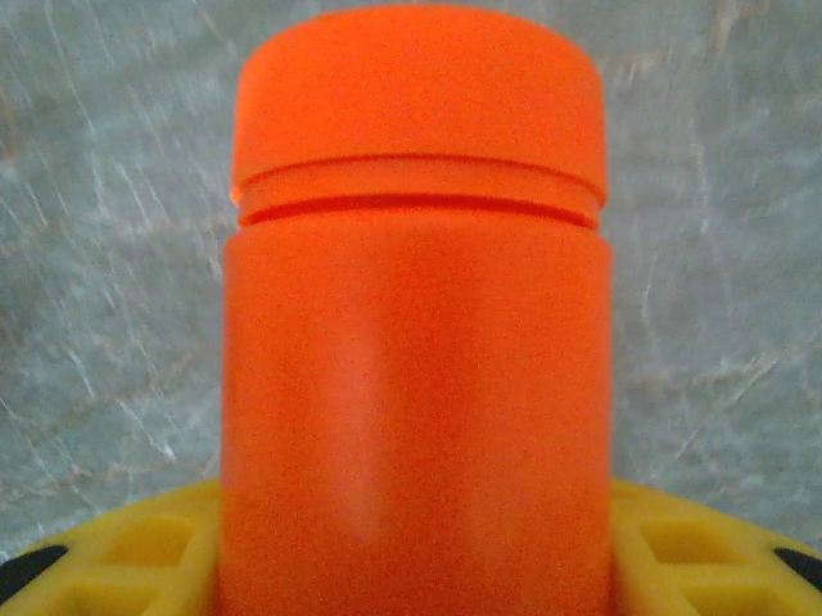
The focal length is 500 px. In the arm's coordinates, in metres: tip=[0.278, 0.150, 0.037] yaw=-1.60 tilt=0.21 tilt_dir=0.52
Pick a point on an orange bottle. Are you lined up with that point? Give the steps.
Orange bottle: pixel (418, 311)
Spot straight below the gripper: (428, 431)
Gap right in the image ≈ 0.003 m
Gap up in the image ≈ 0.045 m
Image right, in the arm's axes = (cos(yaw), sin(yaw)) = (cos(-1.60), sin(-1.60)) = (-0.029, -1.000)
Image up, in the arm's axes = (-sin(yaw), cos(yaw)) = (1.000, -0.029)
Move = gap right × image right + gap up × image up = 0.003 × (-0.029, -1.000) + 0.045 × (1.000, -0.029) = (0.045, -0.004) m
Goal = tip + move = (0.278, 0.150) + (0.045, -0.004) = (0.323, 0.146) m
Distance to move = √(0.045² + (-0.004)²) = 0.045 m
Lined up (within 0.02 m)? 0.045 ≥ 0.02, so no
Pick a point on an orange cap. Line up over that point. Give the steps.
Orange cap: pixel (415, 99)
Spot straight below the gripper: (428, 431)
Gap right in the image ≈ 0.002 m
Gap up in the image ≈ 0.066 m
Image right, in the arm's axes = (cos(yaw), sin(yaw)) = (cos(-1.60), sin(-1.60)) = (-0.029, -1.000)
Image up, in the arm's axes = (-sin(yaw), cos(yaw)) = (1.000, -0.029)
Move = gap right × image right + gap up × image up = 0.002 × (-0.029, -1.000) + 0.066 × (1.000, -0.029) = (0.066, -0.004) m
Goal = tip + move = (0.278, 0.150) + (0.066, -0.004) = (0.344, 0.146) m
Distance to move = √(0.066² + (-0.004)²) = 0.066 m
Lined up before the move (within 0.02 m)? 0.066 ≥ 0.02, so no
